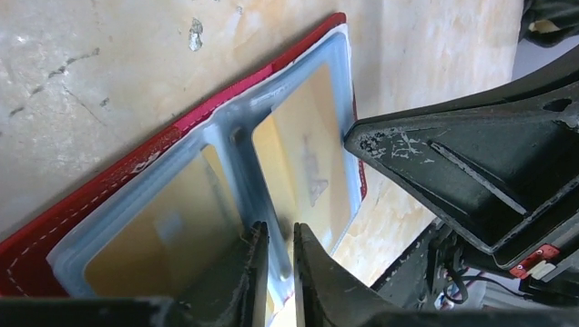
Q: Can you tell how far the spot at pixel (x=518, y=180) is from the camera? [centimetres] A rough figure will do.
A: I'd say 17 cm.
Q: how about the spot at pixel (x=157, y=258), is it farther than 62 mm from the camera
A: Yes.
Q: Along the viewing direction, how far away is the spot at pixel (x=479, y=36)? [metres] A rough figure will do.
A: About 0.39 m.
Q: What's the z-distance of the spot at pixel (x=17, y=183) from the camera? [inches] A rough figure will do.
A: Maybe 3 in.
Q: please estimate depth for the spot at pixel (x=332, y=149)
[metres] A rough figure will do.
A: 0.18 m.
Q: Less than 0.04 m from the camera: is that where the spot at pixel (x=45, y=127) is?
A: No.
